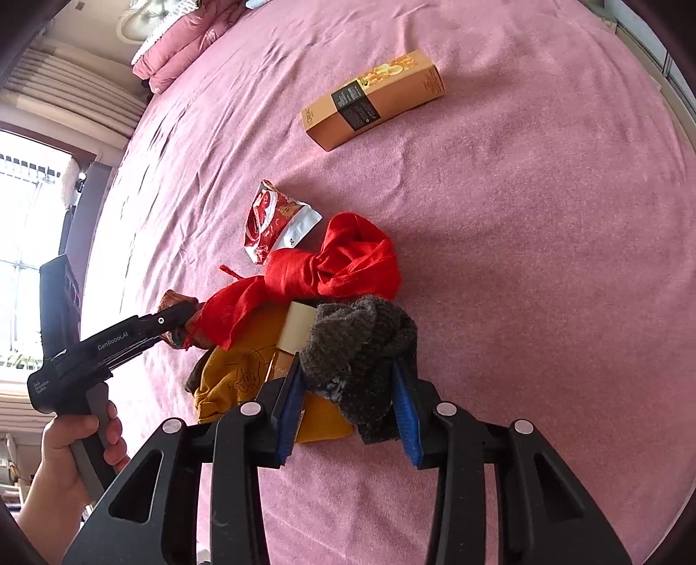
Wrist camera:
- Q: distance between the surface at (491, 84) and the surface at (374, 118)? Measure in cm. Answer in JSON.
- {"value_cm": 11.6}
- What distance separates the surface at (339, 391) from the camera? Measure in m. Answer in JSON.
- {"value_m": 0.109}
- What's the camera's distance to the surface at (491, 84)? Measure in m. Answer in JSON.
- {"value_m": 0.155}
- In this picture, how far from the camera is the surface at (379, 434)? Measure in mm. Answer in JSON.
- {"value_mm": 117}
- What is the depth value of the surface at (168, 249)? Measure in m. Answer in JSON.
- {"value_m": 0.355}
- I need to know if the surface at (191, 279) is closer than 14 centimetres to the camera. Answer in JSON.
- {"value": false}
